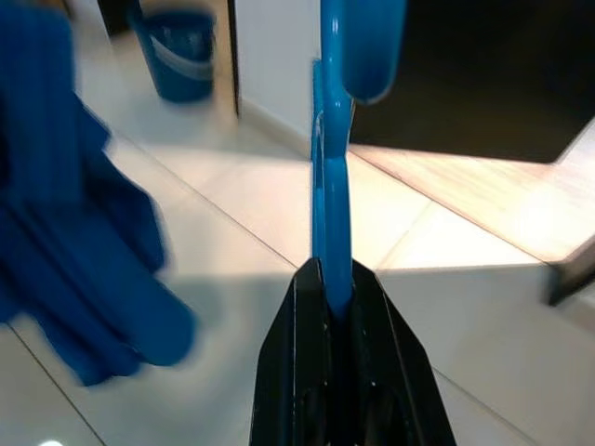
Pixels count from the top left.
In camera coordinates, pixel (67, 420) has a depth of 77.8 cm.
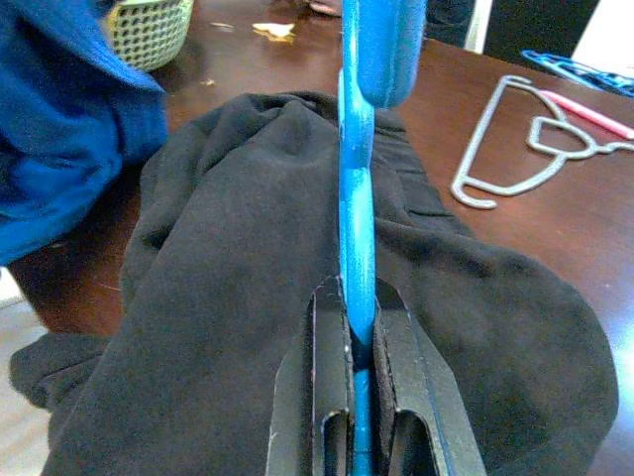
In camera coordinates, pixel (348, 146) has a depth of 9.5 cm.
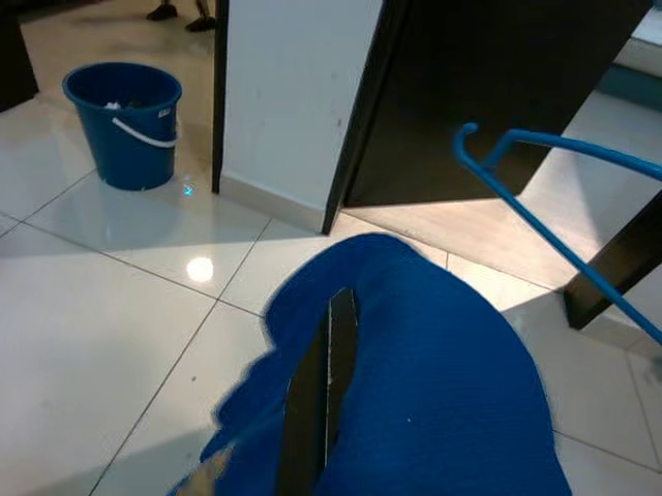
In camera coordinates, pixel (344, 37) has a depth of 88.9 cm.
